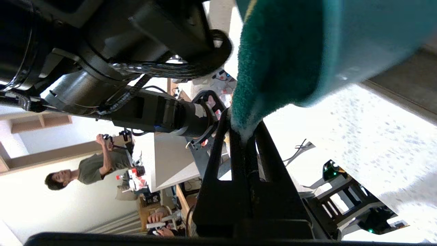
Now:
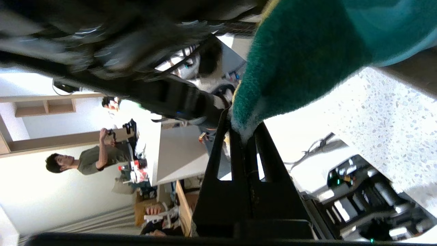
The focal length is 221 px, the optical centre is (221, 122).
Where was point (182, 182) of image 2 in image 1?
[182, 185]
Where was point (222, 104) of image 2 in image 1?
[203, 112]
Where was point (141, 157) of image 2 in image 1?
[138, 164]
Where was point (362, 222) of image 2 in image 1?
[359, 213]
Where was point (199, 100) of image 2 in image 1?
[178, 112]
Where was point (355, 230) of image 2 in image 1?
[354, 220]
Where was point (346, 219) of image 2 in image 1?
[343, 212]
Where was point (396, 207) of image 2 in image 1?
hidden
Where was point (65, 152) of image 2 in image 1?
[64, 164]
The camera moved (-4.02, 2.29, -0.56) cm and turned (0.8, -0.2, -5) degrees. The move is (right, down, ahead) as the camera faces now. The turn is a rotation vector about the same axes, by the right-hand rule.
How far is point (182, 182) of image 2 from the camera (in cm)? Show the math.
Same point in image 1: (182, 185)
Lens distortion: small
Without the rotation = (182, 185) rotated by (-0.8, 0.2, 5) degrees = (177, 185)
Shift in x = 177 − 182 = -5 px, too small to triangulate
Depth ≈ 188.8 cm
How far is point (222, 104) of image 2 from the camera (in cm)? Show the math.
Same point in image 1: (203, 112)
Lens distortion: small
Without the rotation = (203, 112) rotated by (-0.8, 0.2, 5) degrees = (205, 114)
Shift in x = 205 − 222 = -17 px
Pixels from centre = 205 − 221 = -16 px
Depth = (focal length × move right − pixels from centre × move ahead) ÷ shift = (221 × (-4.02) − (-16) × (-0.56)) ÷ (-17) = (-888.42 − 8.96) ÷ (-17) = -897.38 ÷ (-17) = 52.8 cm
